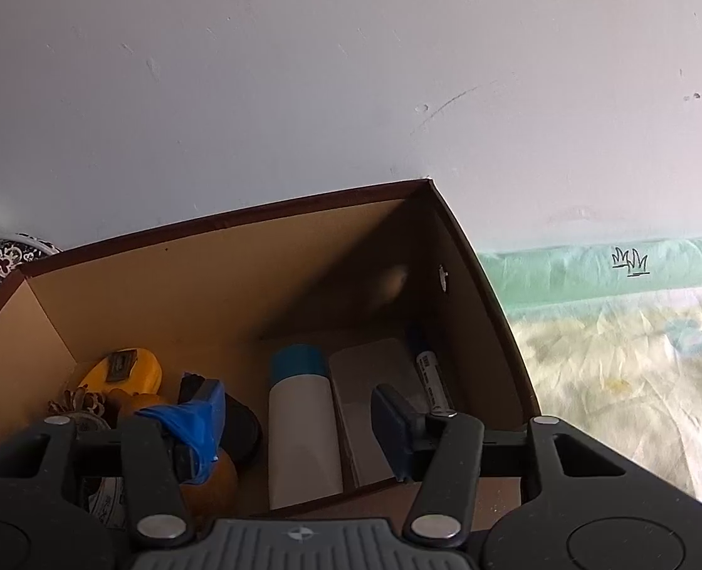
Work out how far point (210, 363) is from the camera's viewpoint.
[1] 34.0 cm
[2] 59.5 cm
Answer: 1
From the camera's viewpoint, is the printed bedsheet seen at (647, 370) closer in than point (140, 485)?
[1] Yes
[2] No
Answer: 2
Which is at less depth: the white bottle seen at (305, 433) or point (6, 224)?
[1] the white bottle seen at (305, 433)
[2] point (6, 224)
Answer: 1
